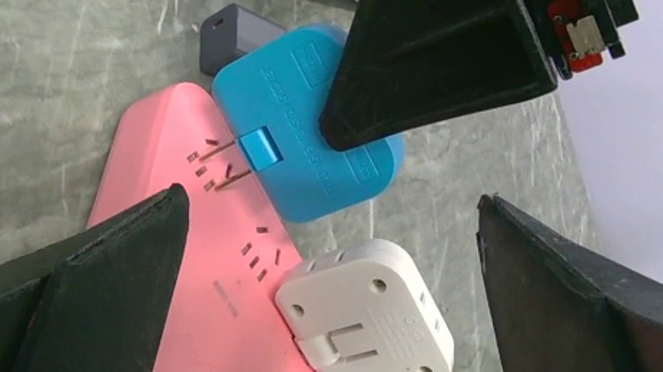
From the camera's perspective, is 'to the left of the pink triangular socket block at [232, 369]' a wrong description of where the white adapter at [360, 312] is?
yes

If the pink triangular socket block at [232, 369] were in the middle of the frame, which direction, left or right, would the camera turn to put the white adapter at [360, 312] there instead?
right

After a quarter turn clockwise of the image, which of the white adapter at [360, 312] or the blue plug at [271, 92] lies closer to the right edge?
the blue plug

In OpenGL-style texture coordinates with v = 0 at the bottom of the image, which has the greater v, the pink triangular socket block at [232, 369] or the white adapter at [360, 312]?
the white adapter

